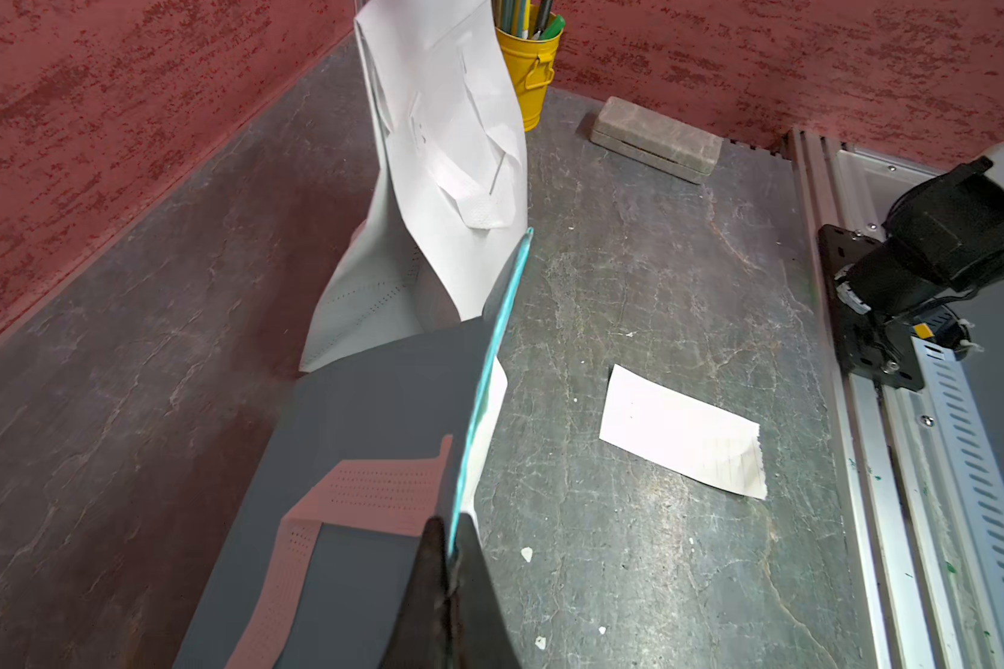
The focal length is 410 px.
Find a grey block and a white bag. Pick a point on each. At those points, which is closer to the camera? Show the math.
Grey block: pixel (655, 139), depth: about 53.3 cm
White bag: pixel (439, 136), depth: about 25.1 cm
Comparison: 25.1 < 53.3
Closer to the camera: white bag
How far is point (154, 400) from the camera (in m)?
0.335
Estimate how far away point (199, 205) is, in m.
0.454
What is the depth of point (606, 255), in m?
0.462
